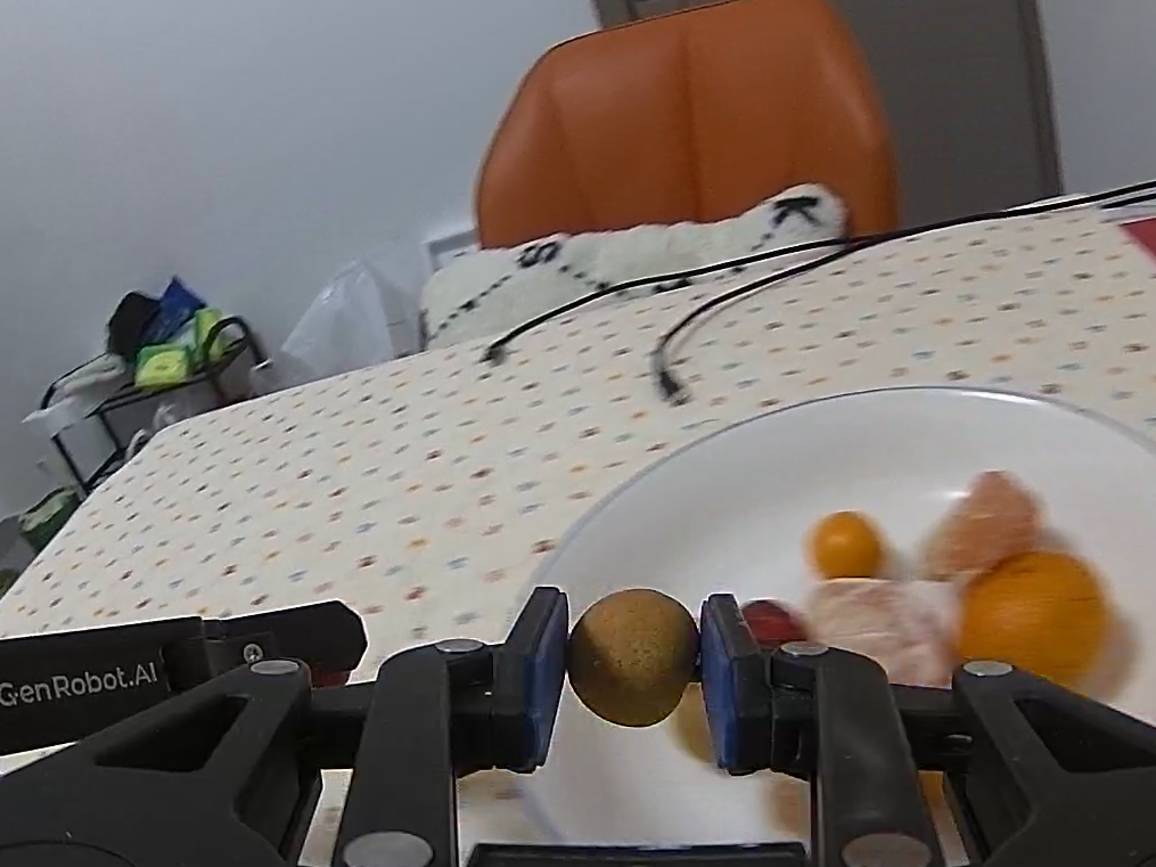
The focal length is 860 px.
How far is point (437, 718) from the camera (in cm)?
7.9
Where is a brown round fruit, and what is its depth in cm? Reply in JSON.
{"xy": [633, 657], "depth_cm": 12.4}
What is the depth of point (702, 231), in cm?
81.7
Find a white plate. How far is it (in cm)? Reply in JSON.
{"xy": [844, 441], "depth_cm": 29.3}
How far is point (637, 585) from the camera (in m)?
0.270
